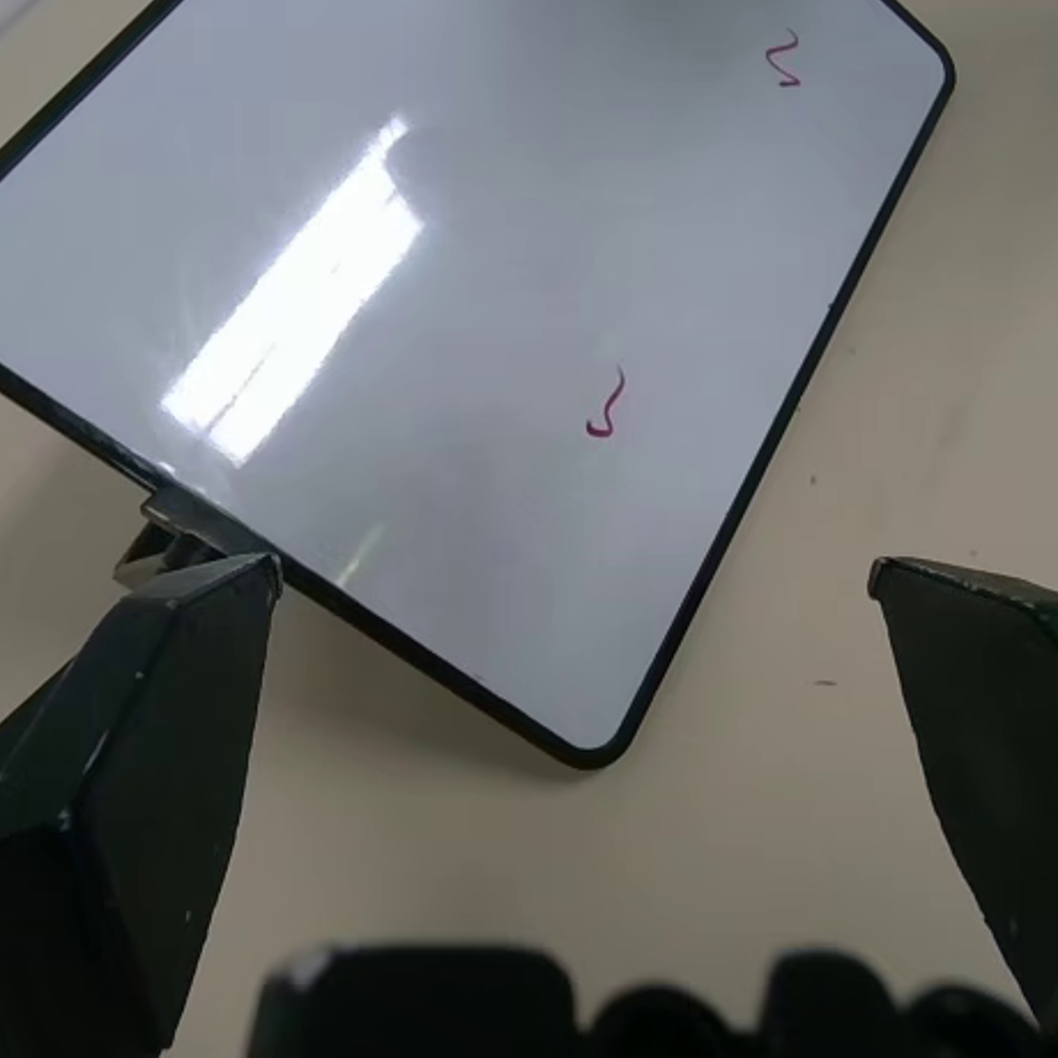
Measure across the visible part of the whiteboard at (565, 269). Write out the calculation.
True span ~ 19.1 cm
Endpoints: (160, 0), (785, 415)
Apparent span = sqrt((785 - 160)**2 + (415 - 0)**2) = 750 px
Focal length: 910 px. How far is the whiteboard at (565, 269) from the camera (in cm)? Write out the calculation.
Distance from the camera = focal length * true span / apparent span = 910 * 19.1 / 750 = 23.2 cm
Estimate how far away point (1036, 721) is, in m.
0.074
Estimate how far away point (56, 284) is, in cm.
19.2
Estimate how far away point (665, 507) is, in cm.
23.7
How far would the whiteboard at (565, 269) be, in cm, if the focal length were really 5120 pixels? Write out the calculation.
Distance from the camera = focal length * true span / apparent span = 5120 * 19.1 / 750 = 130.4 cm
